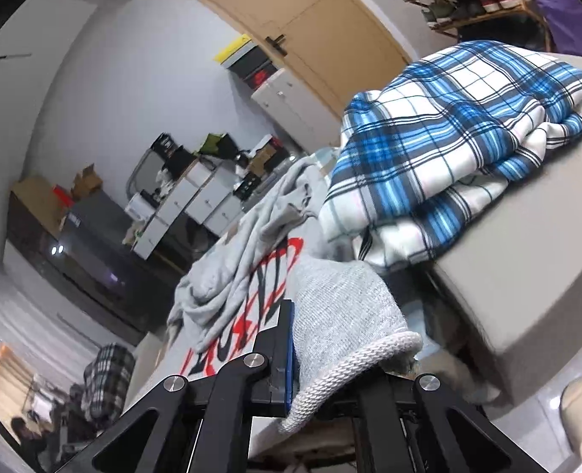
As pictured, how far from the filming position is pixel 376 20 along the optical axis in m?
1.474

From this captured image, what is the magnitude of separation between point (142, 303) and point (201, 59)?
7.071 feet

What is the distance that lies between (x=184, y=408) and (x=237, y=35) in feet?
6.990

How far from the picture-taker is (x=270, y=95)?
137.0cm

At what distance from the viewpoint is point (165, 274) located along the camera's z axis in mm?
2032

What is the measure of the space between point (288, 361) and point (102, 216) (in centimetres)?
234.8

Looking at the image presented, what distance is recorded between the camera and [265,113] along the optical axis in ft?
6.007

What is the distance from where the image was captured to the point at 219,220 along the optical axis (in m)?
1.767

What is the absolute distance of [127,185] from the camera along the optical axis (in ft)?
6.296

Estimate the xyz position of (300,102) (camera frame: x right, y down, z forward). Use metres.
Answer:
(0.053, -0.785, 1.403)

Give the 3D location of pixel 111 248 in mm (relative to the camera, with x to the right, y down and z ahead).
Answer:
(-1458, 95, 1777)

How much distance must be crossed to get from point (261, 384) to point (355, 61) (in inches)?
86.34

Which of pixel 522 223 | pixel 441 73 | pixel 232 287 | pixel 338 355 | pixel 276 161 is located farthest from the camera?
pixel 276 161

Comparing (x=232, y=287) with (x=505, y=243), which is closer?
(x=505, y=243)

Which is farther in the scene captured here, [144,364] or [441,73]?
[144,364]

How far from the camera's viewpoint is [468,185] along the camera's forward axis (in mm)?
127

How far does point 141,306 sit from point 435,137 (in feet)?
8.725

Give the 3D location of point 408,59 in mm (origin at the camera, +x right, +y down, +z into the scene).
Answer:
(953, -1471, 1656)

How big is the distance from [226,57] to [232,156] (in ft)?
2.240

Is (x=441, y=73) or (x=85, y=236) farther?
(x=85, y=236)

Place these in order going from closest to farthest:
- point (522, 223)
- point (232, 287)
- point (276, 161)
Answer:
point (522, 223) < point (232, 287) < point (276, 161)

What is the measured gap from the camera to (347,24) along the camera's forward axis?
1.500 m

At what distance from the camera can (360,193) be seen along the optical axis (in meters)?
0.151
